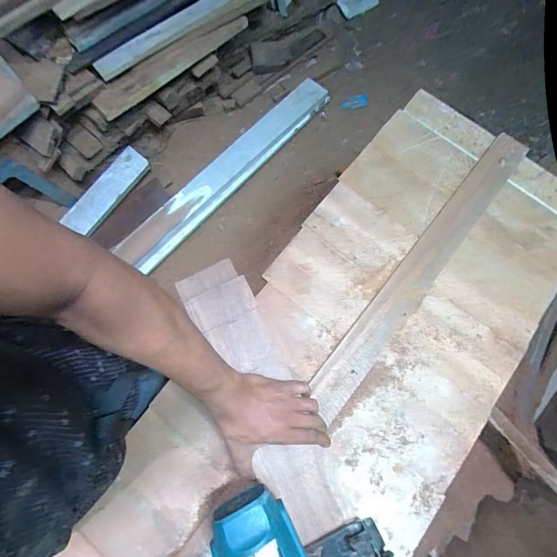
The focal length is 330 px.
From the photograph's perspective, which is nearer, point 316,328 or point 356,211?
point 316,328

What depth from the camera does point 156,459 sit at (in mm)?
521

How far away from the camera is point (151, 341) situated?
331 millimetres

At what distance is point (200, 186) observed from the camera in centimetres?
141.0

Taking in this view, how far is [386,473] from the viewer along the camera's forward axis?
0.53m

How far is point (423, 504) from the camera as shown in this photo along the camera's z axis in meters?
0.52

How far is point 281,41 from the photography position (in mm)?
1883

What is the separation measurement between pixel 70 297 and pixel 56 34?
1.33 meters

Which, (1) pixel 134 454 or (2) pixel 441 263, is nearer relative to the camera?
(1) pixel 134 454

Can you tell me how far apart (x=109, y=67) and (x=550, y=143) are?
1954 mm

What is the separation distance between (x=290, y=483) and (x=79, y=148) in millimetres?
1366

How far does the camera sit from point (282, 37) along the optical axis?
6.198 ft

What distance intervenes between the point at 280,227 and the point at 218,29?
94.5 centimetres

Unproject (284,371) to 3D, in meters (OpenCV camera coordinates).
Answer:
(0.009, 0.137, 0.482)

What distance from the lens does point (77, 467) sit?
1.100 ft

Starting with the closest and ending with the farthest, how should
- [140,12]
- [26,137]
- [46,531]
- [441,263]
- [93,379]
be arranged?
[46,531] < [93,379] < [441,263] < [26,137] < [140,12]

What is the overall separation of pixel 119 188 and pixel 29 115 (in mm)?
401

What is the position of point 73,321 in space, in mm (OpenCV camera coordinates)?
(-185, 39, 296)

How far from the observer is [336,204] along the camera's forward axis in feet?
2.07

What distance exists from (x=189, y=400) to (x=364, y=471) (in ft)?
1.00

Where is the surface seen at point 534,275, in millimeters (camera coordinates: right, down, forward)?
(491, -7, 627)

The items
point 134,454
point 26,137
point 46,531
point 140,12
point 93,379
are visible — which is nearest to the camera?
point 46,531

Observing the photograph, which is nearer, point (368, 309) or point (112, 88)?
point (368, 309)
